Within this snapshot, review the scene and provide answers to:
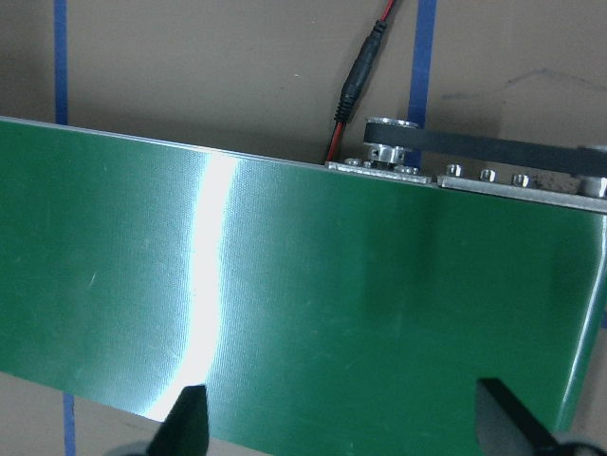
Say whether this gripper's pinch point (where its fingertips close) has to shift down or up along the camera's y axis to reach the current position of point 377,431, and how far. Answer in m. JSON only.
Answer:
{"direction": "down", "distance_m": 0.040}

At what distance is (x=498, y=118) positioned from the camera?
0.804 ft

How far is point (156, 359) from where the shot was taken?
0.23 metres

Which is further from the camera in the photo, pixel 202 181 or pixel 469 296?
pixel 202 181

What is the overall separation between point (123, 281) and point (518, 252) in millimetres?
195

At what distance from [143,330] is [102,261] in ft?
0.14

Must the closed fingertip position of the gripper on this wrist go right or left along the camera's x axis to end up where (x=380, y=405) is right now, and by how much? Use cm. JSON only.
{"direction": "right", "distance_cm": 2.4}

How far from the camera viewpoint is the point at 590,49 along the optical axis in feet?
0.76

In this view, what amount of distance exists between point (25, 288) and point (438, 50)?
272 millimetres

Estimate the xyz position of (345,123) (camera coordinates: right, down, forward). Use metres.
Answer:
(0.022, -0.060, 0.261)

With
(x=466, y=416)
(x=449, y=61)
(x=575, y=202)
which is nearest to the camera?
(x=575, y=202)

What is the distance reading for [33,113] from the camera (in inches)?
12.31

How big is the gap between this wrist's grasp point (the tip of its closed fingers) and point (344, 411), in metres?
0.06

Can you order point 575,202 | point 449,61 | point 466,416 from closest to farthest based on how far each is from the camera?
1. point 575,202
2. point 466,416
3. point 449,61

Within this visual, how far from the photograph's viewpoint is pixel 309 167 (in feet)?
0.67

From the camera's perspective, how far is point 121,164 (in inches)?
8.90

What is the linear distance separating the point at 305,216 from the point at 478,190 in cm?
7.7

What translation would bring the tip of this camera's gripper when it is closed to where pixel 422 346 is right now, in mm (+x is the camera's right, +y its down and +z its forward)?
(41, -4, 42)

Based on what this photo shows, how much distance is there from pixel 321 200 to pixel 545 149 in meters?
0.10

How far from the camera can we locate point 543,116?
24.0 cm

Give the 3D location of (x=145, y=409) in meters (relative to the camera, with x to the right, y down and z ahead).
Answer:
(-0.090, 0.102, 0.241)

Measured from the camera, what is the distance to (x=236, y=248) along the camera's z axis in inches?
8.55

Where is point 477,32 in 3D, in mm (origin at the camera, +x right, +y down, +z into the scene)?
(93, -106, 242)

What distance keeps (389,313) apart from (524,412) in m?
0.09

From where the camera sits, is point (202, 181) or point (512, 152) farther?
point (202, 181)

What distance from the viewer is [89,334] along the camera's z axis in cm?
24.4

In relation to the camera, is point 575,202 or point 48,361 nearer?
point 575,202
